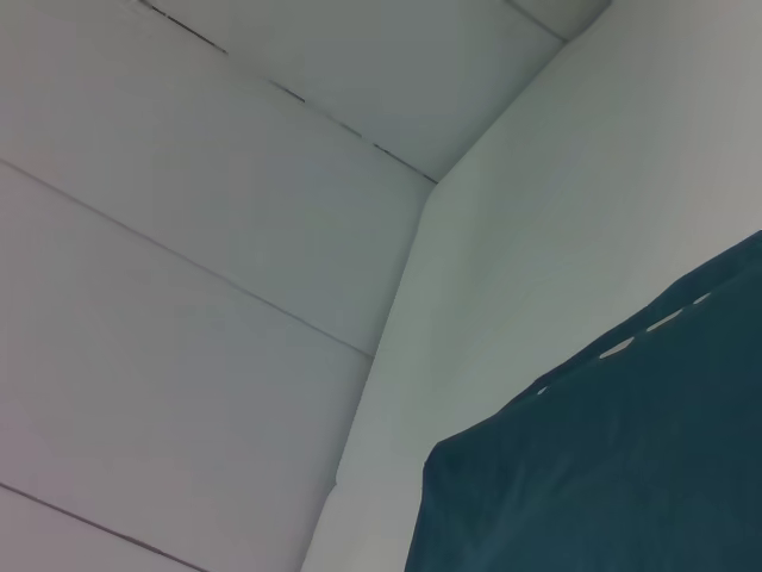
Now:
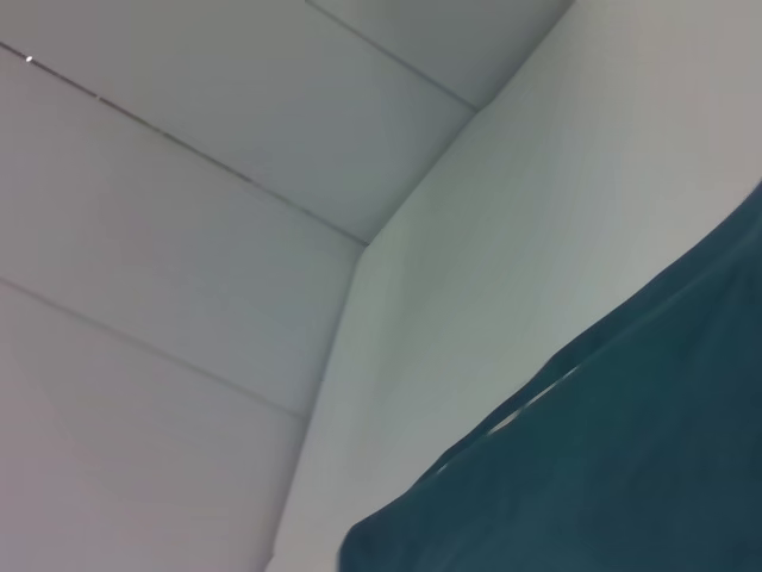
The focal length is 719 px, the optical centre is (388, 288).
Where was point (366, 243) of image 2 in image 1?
[435, 181]
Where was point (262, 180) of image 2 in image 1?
[333, 111]
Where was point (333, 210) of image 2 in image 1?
[405, 145]
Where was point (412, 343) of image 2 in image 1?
[486, 286]
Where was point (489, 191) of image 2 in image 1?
[579, 129]
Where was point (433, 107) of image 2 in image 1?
[519, 37]
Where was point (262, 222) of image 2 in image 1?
[332, 154]
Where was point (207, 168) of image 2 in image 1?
[279, 97]
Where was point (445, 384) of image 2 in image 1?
[524, 330]
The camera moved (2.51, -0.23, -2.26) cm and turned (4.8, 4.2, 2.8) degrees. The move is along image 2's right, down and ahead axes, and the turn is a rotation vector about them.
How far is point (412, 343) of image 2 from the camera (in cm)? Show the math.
Match in image 1: (486, 286)
Lens distortion: small
Without the rotation = (486, 286) rotated by (-4.8, -4.2, -2.8) degrees = (434, 343)
Disparity in x = 434 - 412 = 22 px
Pixels from centre = 434 - 388 = 46 px
Depth = (focal length * move right - pixels from centre * move ahead) / disparity = (719 * 2.51 - 46 * (-2.26)) / 22 = (1804.69 - (-103.96)) / 22 = 1908.65 / 22 = 86.8 cm
